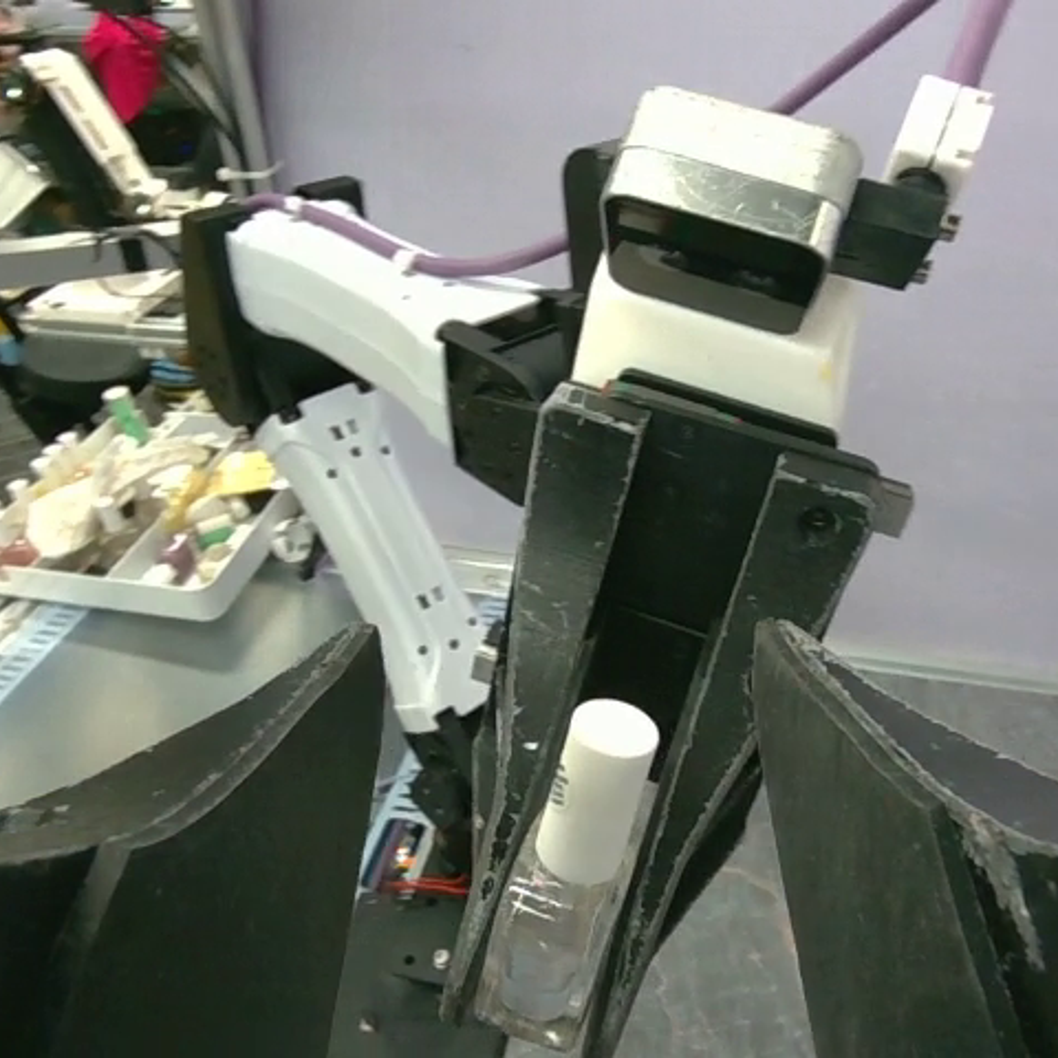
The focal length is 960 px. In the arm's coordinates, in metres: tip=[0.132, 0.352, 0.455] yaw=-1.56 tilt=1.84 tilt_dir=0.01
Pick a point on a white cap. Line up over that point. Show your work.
White cap: at (600, 783)
Spot straight below the gripper: (570, 733)
Gap right in the image ~ 0.005 m
Gap up in the image ~ -0.006 m
Image right, in the arm's axes = (cos(yaw), sin(yaw)) = (cos(-1.56), sin(-1.56)) = (0.011, -1.000)
Image up, in the arm's axes = (-sin(yaw), cos(yaw)) = (1.000, 0.011)
Move = gap right * image right + gap up * image up = 0.005 * (0.011, -1.000) + (-0.006) * (1.000, 0.011) = (-0.006, -0.005) m
Target = tip + move = (0.132, 0.352) + (-0.006, -0.005) = (0.126, 0.347) m
Distance to move = sqrt((-0.006)**2 + (-0.005)**2) = 0.008 m
Lined up already (within 0.02 m)? 0.008 < 0.02, so yes
